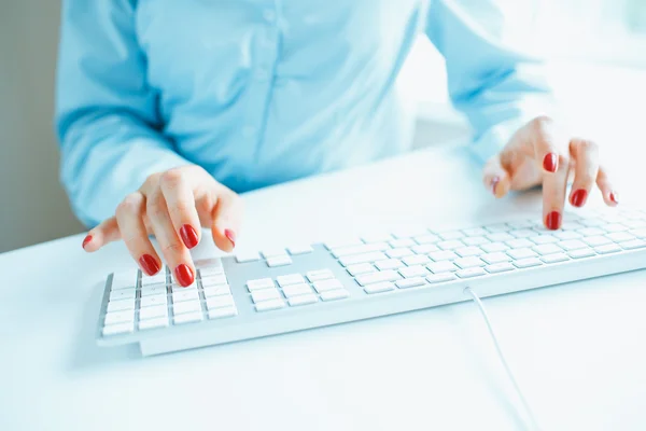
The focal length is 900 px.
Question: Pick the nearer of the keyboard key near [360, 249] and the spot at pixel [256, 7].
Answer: The keyboard key near [360, 249].

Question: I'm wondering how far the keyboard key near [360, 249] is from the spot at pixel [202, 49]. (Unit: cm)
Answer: 32.4 cm.

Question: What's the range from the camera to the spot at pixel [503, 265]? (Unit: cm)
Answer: 57.0 cm.

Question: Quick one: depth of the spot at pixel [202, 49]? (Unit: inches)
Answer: 33.1 in.

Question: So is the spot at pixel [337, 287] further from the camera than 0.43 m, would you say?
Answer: Yep.

